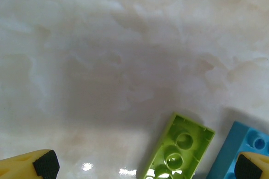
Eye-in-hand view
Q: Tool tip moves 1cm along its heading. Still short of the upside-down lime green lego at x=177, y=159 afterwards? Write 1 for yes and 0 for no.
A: 1
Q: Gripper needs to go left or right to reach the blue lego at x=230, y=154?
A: Right.
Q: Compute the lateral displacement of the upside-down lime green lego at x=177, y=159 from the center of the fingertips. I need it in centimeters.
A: Right by 2.3cm.
